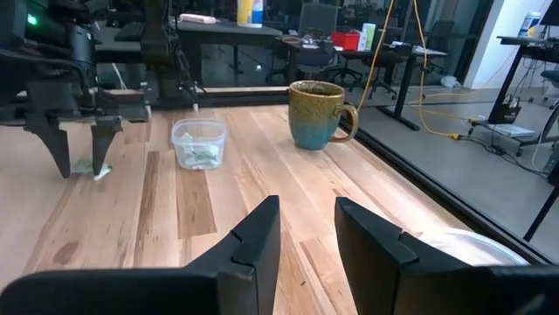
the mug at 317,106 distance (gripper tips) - 15.3 inches
